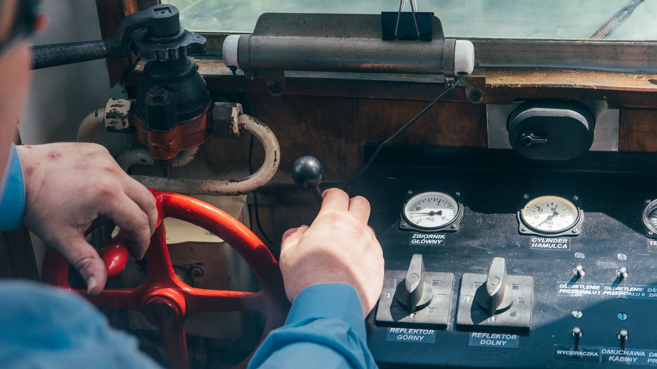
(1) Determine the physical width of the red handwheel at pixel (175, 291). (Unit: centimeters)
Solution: 31.2 cm
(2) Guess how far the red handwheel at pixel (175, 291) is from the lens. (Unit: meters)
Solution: 1.297 m
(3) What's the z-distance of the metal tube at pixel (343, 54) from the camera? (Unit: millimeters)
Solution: 1302 mm
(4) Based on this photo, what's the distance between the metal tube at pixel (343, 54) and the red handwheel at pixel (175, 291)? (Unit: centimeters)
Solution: 38.6 cm
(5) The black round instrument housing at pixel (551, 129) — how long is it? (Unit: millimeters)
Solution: 114 mm
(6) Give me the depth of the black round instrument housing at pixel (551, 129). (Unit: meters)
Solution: 1.306 m
